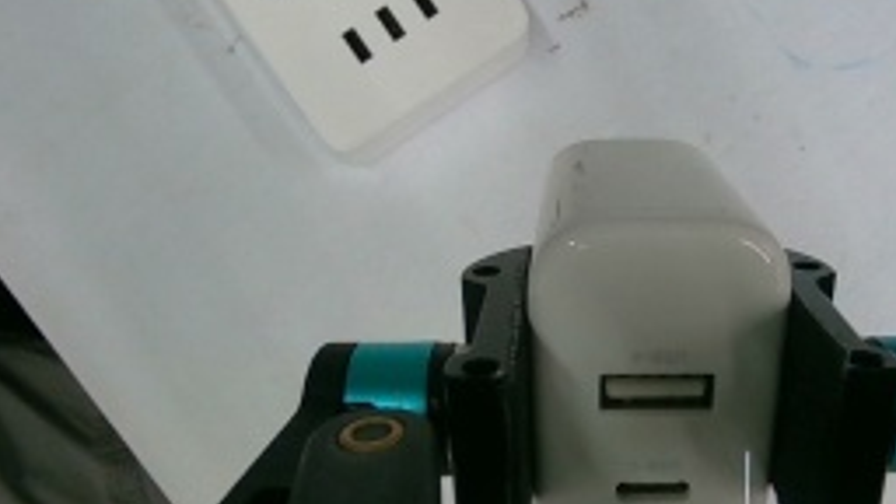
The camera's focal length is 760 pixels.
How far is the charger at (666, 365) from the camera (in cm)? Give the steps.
Actual size: about 3.1 cm
Edges: (537, 365), (778, 365)
Size in pixels = 778 - 537 = 241 px
Distance = focal length * actual size / size in pixels = 760 * 3.1 / 241 = 9.8 cm
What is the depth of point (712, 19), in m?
0.305
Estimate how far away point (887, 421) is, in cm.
8.5
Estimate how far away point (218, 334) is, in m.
0.295
